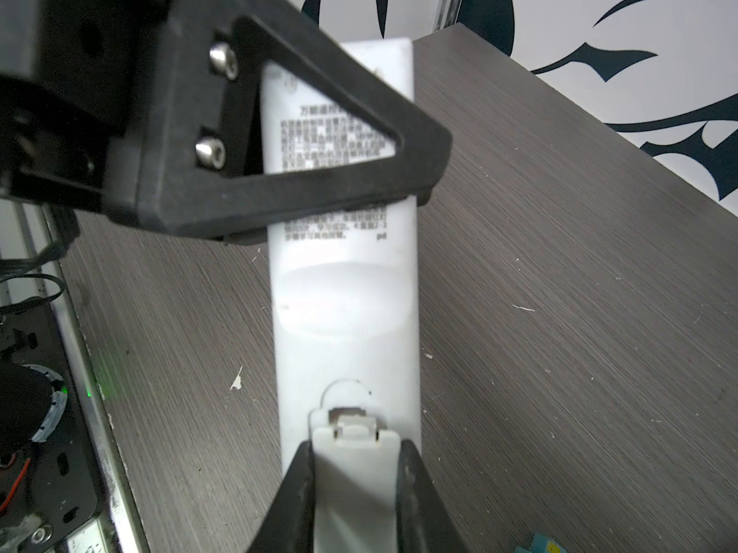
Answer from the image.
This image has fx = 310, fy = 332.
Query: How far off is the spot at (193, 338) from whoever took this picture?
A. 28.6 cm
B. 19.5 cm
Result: A. 28.6 cm
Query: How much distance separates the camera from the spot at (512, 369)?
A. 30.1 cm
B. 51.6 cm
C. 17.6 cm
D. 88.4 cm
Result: A. 30.1 cm
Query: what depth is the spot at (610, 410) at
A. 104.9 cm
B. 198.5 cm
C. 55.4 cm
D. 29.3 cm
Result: D. 29.3 cm
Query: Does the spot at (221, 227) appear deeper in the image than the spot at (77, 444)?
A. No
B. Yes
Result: A. No
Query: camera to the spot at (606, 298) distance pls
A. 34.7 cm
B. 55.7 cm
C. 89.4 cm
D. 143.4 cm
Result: A. 34.7 cm
